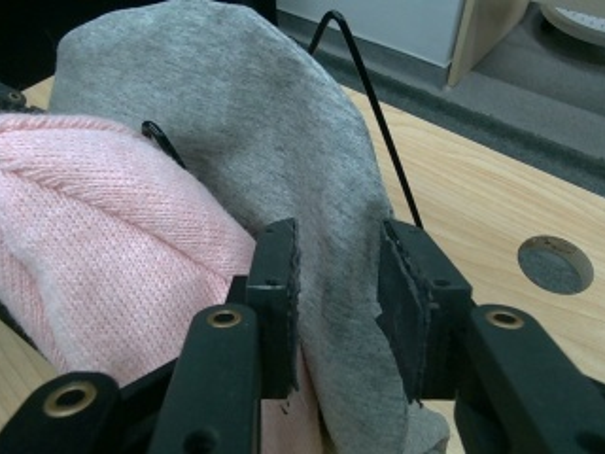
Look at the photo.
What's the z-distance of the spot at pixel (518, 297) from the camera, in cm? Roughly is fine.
About 28 cm

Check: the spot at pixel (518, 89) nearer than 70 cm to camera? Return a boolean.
False

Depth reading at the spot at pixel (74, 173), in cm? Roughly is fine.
About 10 cm

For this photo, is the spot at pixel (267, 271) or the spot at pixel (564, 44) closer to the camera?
The spot at pixel (267, 271)

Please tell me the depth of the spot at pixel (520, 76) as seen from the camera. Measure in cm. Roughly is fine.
About 140 cm

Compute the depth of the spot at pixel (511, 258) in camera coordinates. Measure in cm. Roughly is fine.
About 30 cm

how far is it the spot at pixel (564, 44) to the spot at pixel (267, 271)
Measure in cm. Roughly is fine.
About 185 cm

